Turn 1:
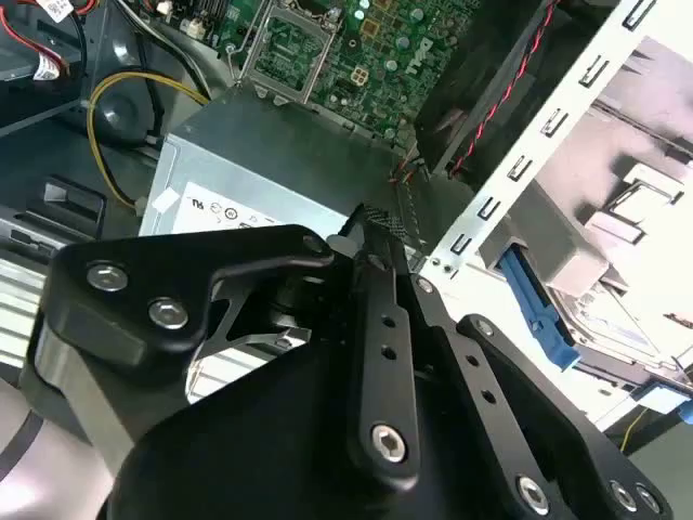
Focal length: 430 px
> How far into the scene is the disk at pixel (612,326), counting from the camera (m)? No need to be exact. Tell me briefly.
Close to 0.30 m.
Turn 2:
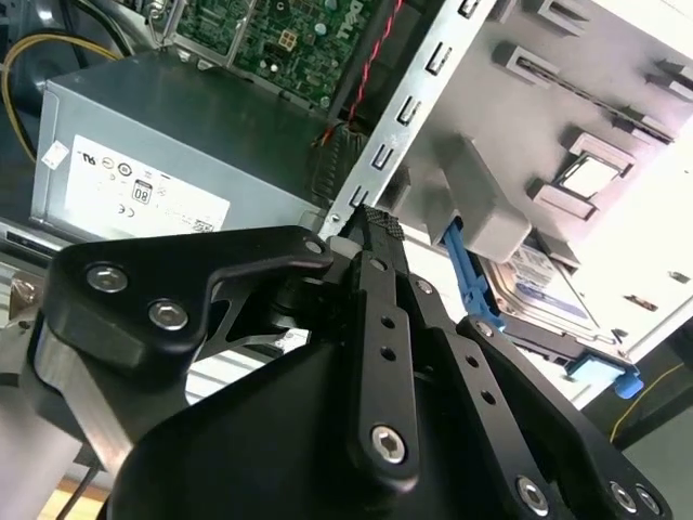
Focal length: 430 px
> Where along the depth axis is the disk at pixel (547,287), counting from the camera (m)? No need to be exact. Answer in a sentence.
It's about 0.30 m away.
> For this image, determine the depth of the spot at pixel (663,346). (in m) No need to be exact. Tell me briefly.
Looks like 1.51 m.
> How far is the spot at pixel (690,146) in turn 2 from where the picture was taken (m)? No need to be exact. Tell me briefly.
Roughly 0.35 m from the viewpoint.
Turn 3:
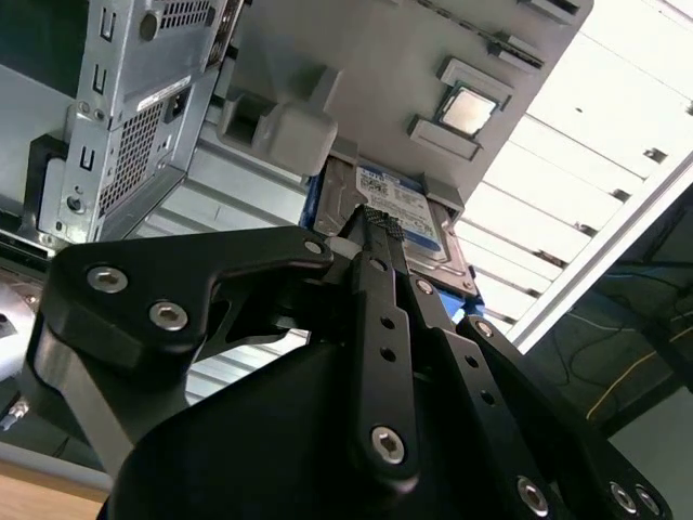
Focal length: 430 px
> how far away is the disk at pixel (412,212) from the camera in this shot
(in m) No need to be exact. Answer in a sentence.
That's 0.30 m.
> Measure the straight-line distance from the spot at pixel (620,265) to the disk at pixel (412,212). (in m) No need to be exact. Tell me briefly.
Around 1.24 m, point to point.
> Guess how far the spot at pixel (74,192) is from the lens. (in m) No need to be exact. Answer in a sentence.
It's about 0.20 m away.
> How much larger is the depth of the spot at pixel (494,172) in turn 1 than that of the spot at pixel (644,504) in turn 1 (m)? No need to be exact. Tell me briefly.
by 0.11 m
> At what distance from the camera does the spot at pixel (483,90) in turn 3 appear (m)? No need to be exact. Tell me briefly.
Around 0.32 m.
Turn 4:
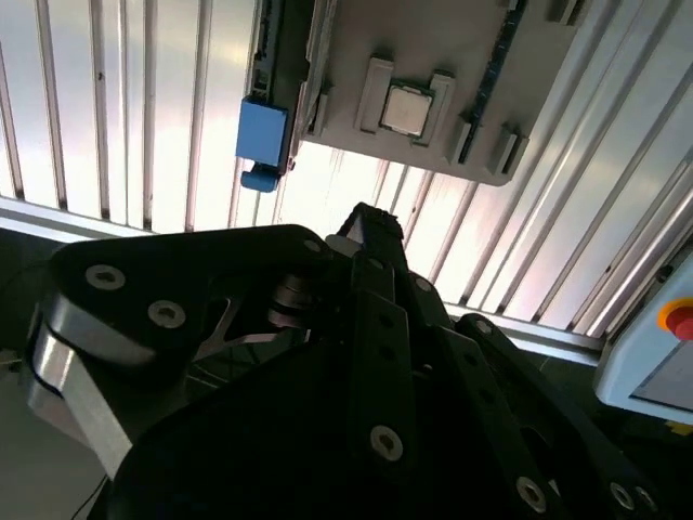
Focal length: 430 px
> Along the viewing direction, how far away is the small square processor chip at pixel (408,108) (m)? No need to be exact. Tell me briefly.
Roughly 0.32 m from the viewpoint.
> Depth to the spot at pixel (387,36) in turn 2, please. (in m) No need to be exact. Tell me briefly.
0.17 m.
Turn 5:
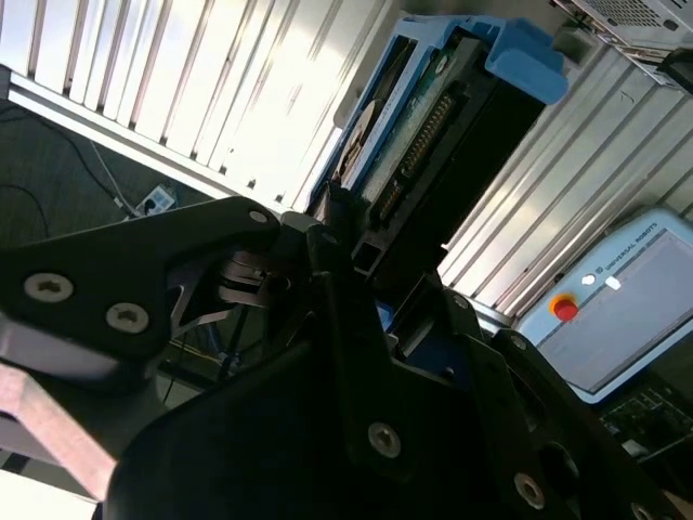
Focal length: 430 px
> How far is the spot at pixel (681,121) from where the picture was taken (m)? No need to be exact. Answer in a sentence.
It's 0.51 m away.
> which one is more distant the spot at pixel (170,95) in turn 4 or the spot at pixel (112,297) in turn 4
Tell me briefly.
The spot at pixel (170,95) in turn 4, I'd say.
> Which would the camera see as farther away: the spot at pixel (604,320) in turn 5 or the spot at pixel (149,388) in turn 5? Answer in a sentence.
It would be the spot at pixel (604,320) in turn 5.
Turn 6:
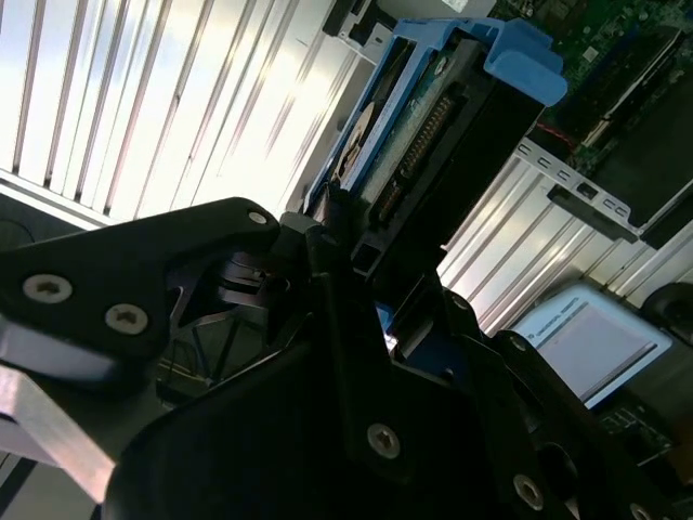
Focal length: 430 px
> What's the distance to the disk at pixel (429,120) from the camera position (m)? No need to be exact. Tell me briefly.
Around 0.12 m.
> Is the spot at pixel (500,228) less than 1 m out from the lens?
yes
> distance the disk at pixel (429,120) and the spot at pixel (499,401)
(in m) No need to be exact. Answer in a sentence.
I'd say 0.07 m.
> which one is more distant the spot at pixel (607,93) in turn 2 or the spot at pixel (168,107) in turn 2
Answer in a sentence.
That's the spot at pixel (607,93) in turn 2.
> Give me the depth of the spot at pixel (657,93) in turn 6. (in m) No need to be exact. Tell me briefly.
Looks like 0.47 m.
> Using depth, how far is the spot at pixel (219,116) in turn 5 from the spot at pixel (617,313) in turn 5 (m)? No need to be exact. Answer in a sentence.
I'd say 0.61 m.
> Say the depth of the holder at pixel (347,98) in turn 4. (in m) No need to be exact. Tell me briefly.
Around 0.33 m.
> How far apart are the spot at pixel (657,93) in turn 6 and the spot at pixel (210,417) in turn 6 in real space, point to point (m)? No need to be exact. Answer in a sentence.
My estimate is 0.59 m.
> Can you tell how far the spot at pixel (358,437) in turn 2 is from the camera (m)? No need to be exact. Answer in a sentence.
That's 0.06 m.
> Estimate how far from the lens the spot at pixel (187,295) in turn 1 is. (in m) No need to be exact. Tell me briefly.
0.08 m or so.
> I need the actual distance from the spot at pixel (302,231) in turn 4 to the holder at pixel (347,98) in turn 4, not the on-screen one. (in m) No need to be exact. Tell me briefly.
Roughly 0.24 m in a straight line.
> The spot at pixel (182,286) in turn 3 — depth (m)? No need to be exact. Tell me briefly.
Depth: 0.08 m.
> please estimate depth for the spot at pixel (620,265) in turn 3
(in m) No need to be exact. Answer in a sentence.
The depth is 1.27 m.
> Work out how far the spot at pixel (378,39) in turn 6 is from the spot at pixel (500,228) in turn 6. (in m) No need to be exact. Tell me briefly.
Straight line: 0.35 m.
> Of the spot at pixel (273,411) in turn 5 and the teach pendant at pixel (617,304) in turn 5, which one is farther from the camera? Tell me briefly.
The teach pendant at pixel (617,304) in turn 5, I'd say.
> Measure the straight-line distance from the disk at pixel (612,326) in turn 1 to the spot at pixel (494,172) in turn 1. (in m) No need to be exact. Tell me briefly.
Around 0.19 m.
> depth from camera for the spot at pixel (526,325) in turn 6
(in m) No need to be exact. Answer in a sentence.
Its depth is about 0.62 m.
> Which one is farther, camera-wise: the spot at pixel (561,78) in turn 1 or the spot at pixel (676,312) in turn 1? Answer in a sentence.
It would be the spot at pixel (676,312) in turn 1.
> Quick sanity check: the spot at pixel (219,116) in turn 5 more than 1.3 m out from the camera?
no
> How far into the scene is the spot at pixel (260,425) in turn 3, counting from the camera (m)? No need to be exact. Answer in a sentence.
That's 0.07 m.
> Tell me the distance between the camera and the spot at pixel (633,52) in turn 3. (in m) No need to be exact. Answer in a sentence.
Its depth is about 0.31 m.
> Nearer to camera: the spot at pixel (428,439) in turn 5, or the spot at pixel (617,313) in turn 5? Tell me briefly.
The spot at pixel (428,439) in turn 5, it seems.
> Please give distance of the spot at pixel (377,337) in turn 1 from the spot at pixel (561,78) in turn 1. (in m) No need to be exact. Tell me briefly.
About 0.14 m, straight-line.
